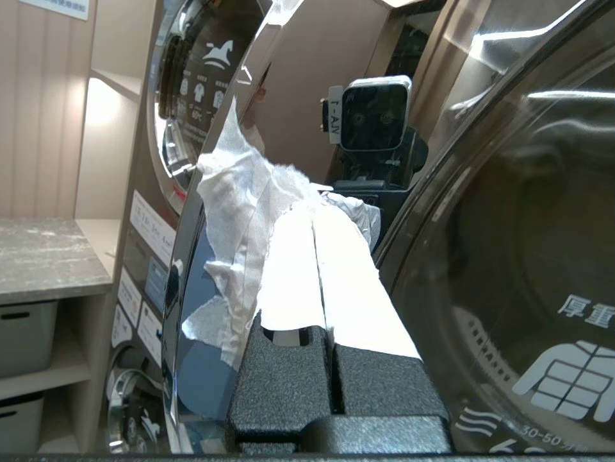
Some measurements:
<question>Could you check if point x=10, y=85 is closer to the camera than 1.1 metres? Return a boolean.</question>
<answer>false</answer>
<question>What's the spatial distance between point x=68, y=115 and point x=184, y=128 (metres)? Roughly is fine.</question>
<answer>0.9</answer>
<question>How far is point x=77, y=353 to point x=59, y=259 (metres)? Roughly is fine.</question>
<answer>0.4</answer>
